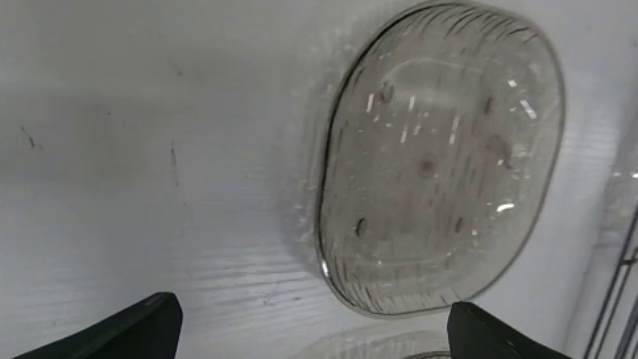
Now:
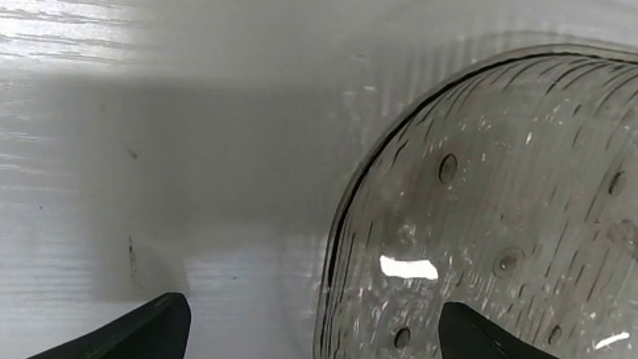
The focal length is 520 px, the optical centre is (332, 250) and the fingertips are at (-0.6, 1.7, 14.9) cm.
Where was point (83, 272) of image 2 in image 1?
[137, 168]
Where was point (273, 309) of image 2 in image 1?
[274, 202]
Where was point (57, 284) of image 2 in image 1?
[117, 178]
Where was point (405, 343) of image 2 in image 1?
[363, 231]
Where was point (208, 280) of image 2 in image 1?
[228, 178]
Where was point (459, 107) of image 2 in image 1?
[393, 47]
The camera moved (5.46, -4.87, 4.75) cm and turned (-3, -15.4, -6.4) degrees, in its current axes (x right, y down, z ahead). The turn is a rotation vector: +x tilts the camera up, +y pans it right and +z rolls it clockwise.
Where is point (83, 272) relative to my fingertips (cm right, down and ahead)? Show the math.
Same point in image 1: (137, 168)
Lens distortion: small
Corrected for the turn = (137, 168) rotated by (3, 15.4, 6.4) degrees = (295, 133)
Parallax in x = 295 - 83 = 212 px
Pixels from centre = 295 - 332 = -37 px
Depth = (focal length · move right - pixels from centre · move ahead) / parallax = (520 · 5.46 - (-37) · 4.75) / 212 = (2839.2 - (-175.75)) / 212 = 3014.95 / 212 = 14.2 cm
Right of the camera = (x - centre x) · depth / focal length = (83 - 332) · 14.2 / 520 = -6.8 cm
Down from the camera = (y - centre y) · depth / focal length = (272 - 250) · 14.2 / 520 = 0.6 cm
Offset = (right, down, depth) - fingertips = (-6.8, 0.6, 14.2) - (-0.6, 1.7, 14.9) = (-6.2, -1.1, -0.7) cm
Between the fingers? no
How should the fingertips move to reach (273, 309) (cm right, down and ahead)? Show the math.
Same point in image 1: (274, 202)
Lens distortion: small
Corrected for the turn = (274, 202) rotated by (3, 15.4, 6.4) degrees = (422, 175)
Parallax in x = 422 - 273 = 149 px
Pixels from centre = 422 - 332 = 90 px
Depth = (focal length · move right - pixels from centre · move ahead) / parallax = (520 · 5.46 - 90 · 4.75) / 149 = (2839.2 - 427.5) / 149 = 2411.7 / 149 = 16.2 cm
Right of the camera = (x - centre x) · depth / focal length = (273 - 332) · 16.2 / 520 = -1.8 cm
Down from the camera = (y - centre y) · depth / focal length = (309 - 250) · 16.2 / 520 = 1.8 cm
Offset = (right, down, depth) - fingertips = (-1.8, 1.8, 16.2) - (-0.6, 1.7, 14.9) = (-1.2, 0.1, 1.3) cm
Between the fingers? maybe
